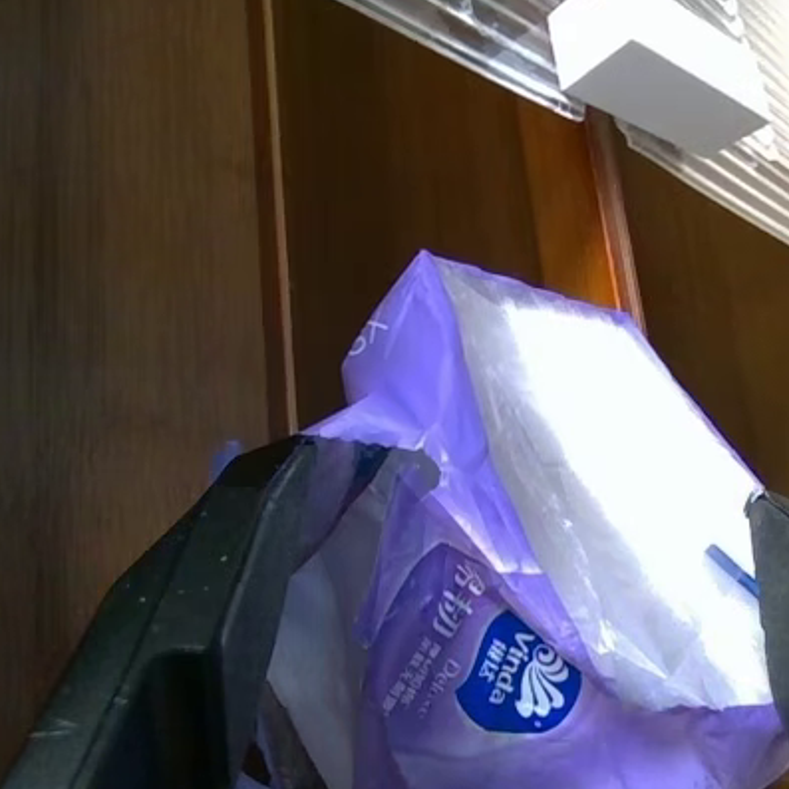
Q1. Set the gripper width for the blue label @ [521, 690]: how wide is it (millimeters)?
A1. 14 millimeters.

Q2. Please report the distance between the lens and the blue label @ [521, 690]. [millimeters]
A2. 101 millimeters.

